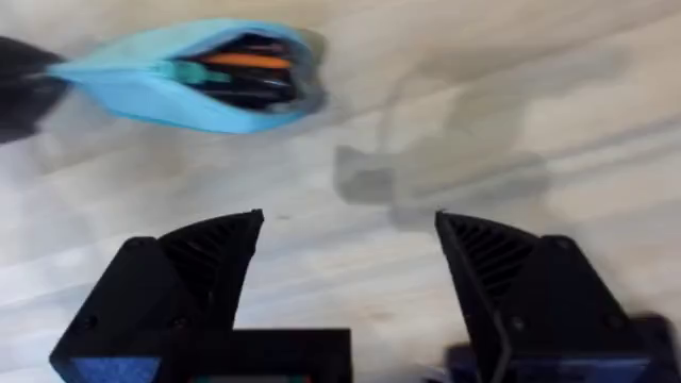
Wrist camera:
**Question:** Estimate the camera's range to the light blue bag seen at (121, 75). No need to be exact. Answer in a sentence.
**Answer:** The camera sees the light blue bag seen at (121, 75) at a depth of 31 cm.

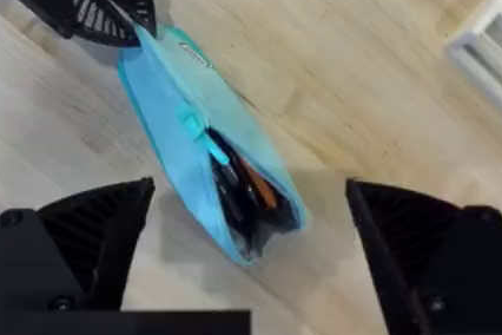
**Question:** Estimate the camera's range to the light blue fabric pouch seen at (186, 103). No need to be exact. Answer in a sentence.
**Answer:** The camera sees the light blue fabric pouch seen at (186, 103) at a depth of 34 cm.

